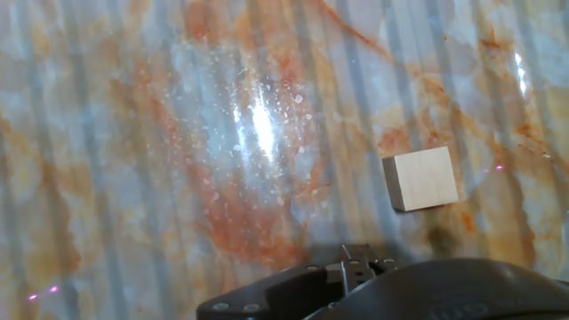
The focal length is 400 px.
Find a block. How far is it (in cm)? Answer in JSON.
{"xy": [420, 174], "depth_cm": 35.7}
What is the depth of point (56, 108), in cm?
40.1
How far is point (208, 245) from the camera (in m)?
0.398
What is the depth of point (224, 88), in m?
0.406
